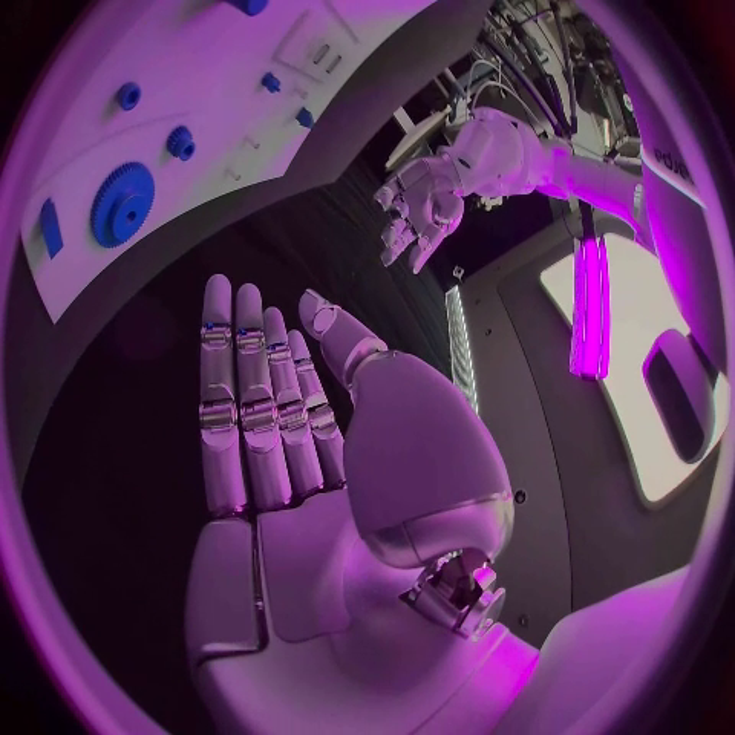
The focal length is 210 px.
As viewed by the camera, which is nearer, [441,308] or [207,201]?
[207,201]

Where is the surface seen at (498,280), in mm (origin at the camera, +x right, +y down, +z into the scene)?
(1748, -880, 2214)

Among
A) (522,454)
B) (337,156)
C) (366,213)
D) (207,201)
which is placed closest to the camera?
(207,201)

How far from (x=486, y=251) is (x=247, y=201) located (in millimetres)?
3154

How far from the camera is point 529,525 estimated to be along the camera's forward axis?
898mm

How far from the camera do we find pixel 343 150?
45.6 centimetres

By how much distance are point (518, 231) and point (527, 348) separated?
1685 millimetres

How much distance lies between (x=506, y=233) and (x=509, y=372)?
184.1 centimetres

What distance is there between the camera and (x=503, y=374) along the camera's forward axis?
1.583 metres

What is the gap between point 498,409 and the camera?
145.8 centimetres

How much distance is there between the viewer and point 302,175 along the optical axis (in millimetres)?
398

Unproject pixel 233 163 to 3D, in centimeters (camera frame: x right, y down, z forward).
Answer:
(-15.9, -20.3, 17.8)

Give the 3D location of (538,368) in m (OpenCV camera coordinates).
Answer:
(1.477, 0.010, 1.354)

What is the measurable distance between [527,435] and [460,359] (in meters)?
0.996

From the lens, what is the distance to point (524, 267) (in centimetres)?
197.2

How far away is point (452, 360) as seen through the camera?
6.960 ft

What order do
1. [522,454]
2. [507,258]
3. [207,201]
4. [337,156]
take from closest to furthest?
[207,201] → [337,156] → [522,454] → [507,258]

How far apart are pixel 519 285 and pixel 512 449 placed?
159.4 centimetres

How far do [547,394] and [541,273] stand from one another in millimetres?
1306

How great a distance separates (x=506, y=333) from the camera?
177.5 cm

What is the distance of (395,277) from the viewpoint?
164.8 cm

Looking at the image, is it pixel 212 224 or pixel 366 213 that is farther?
pixel 366 213

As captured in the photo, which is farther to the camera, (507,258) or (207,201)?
(507,258)
